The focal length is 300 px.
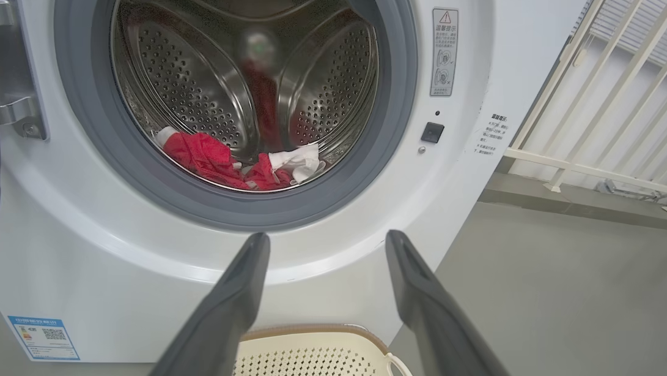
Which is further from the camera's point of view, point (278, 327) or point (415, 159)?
point (278, 327)

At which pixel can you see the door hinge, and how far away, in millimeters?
(3, 58), 207 millimeters

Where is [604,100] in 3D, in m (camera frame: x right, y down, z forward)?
(1.101, -0.357, 1.192)

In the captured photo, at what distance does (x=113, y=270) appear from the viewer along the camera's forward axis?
339 mm

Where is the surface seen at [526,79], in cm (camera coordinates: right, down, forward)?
(19.8, -11.1, 30.6)

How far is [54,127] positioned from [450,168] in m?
0.402

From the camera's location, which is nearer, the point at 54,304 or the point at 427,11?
the point at 427,11

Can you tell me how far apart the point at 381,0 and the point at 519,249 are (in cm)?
104.2

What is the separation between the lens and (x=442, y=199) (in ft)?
1.210

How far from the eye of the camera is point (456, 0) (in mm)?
262

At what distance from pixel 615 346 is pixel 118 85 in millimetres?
1161

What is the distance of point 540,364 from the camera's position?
650 mm

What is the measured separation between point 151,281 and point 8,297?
182 mm

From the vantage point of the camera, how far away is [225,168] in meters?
0.397

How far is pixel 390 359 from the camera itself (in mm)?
437

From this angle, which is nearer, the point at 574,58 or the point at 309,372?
the point at 309,372

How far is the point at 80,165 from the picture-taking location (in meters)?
0.278

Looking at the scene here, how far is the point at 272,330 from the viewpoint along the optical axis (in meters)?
0.439
